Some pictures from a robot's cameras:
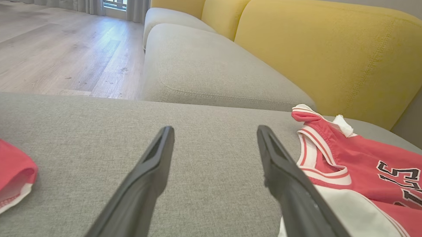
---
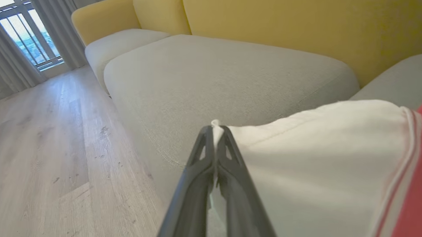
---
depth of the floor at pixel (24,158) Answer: 123.7 cm
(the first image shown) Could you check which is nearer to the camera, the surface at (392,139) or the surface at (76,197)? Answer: the surface at (76,197)
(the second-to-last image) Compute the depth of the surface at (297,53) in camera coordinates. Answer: 90.3 cm
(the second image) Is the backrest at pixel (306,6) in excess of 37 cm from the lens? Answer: yes
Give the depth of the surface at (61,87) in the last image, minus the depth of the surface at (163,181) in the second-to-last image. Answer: 223.1 cm
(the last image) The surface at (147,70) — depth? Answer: 80.6 cm
